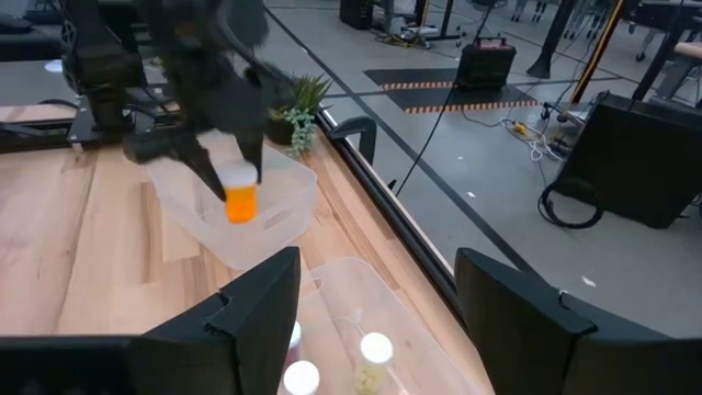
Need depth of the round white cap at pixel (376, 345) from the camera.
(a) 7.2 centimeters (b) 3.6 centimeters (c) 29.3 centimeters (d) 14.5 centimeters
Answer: c
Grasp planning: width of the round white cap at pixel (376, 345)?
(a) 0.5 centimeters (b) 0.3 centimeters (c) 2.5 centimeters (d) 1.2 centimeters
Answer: c
